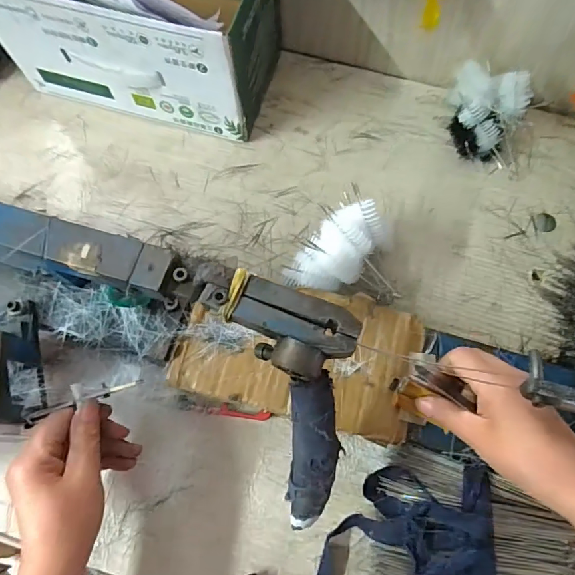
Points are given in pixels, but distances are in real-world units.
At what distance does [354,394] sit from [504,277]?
0.217 m

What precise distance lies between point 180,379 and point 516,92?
1.431 ft

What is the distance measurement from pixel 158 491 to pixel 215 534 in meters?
0.065

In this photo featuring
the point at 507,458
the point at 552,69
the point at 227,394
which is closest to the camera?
the point at 507,458

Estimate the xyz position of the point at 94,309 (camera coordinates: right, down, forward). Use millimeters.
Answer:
(-174, 20, 399)

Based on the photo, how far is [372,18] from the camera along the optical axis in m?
0.502

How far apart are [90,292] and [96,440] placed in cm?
13.3

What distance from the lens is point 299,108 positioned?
20.96 inches

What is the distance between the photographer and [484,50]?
48.8cm

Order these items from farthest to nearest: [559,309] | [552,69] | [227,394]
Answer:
[552,69] → [559,309] → [227,394]

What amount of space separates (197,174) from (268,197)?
86 millimetres

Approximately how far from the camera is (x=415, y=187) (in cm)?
49.0

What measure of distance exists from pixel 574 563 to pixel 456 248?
295 mm

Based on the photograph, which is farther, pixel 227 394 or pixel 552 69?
pixel 552 69

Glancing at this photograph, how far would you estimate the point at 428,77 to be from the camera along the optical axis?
1.762 feet

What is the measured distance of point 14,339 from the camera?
14.66 inches

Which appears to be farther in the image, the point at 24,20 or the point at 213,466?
the point at 24,20

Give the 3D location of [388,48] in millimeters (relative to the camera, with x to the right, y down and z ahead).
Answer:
(119, -279, 525)

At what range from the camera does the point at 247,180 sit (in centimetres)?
50.1

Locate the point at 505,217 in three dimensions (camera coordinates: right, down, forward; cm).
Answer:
(23.9, -7.6, 47.5)

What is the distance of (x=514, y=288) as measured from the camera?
0.448 metres

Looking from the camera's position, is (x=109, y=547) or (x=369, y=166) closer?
(x=109, y=547)

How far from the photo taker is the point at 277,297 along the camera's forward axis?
29.2 cm
